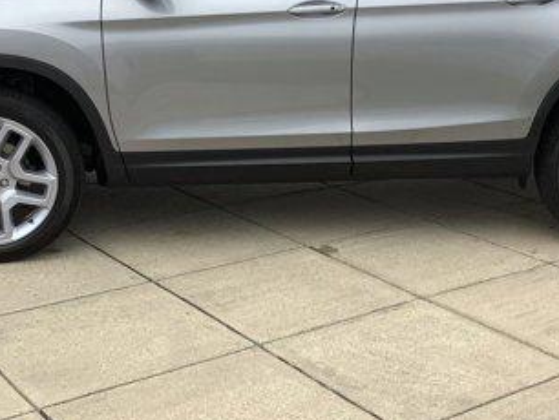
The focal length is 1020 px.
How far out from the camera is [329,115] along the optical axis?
4593 millimetres

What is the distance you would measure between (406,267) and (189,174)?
1.08 metres

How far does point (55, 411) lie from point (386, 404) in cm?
108

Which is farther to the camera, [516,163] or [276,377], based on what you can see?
[516,163]

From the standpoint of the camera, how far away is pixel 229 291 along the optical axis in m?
4.39

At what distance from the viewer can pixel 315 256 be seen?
190 inches

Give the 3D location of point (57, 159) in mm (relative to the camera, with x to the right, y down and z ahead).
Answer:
(-973, -223, 4515)

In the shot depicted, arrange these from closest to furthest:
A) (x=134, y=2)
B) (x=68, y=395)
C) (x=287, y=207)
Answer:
(x=68, y=395)
(x=134, y=2)
(x=287, y=207)

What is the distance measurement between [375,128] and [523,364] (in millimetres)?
1362

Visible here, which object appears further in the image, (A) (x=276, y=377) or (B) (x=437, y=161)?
(B) (x=437, y=161)

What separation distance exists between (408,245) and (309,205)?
80 cm

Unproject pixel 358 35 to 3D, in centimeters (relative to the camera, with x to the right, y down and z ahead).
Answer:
(35, -77, 448)

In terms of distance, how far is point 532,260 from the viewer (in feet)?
15.7

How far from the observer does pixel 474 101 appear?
15.3 ft

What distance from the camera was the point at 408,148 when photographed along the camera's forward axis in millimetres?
4682

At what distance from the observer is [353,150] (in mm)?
4645

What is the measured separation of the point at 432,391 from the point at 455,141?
1538 millimetres

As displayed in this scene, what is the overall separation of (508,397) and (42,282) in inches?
81.5

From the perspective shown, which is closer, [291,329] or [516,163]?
[291,329]

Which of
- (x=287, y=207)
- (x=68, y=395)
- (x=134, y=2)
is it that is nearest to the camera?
(x=68, y=395)

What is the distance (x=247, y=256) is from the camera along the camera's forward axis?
4.81m

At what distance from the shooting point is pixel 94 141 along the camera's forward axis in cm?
467

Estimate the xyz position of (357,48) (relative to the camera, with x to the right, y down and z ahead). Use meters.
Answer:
(0.34, -0.72, 4.49)
